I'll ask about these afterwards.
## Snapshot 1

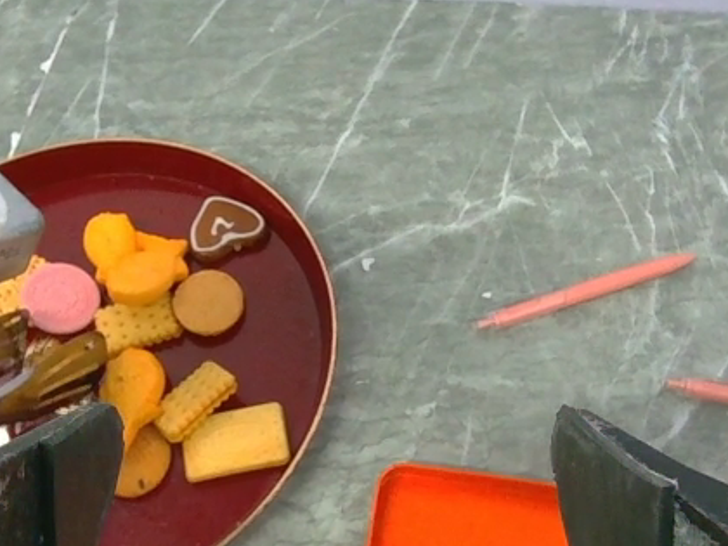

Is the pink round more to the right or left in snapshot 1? left
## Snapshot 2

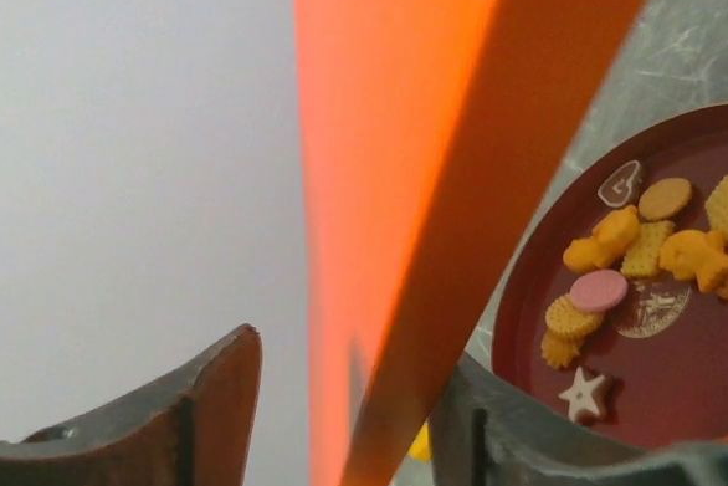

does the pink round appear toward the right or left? right
